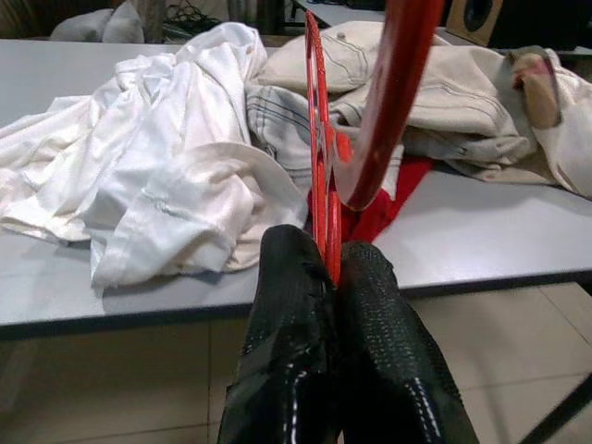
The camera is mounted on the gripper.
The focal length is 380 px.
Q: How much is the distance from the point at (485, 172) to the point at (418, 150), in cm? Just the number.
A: 8
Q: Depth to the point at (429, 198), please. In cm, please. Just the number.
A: 37
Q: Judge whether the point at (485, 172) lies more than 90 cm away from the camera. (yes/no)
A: No.
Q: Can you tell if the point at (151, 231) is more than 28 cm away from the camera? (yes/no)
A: No.
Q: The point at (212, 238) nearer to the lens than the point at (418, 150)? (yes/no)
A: Yes.
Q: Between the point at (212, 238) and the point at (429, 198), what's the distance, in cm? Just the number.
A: 24
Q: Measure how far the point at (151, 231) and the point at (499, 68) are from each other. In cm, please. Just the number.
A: 40
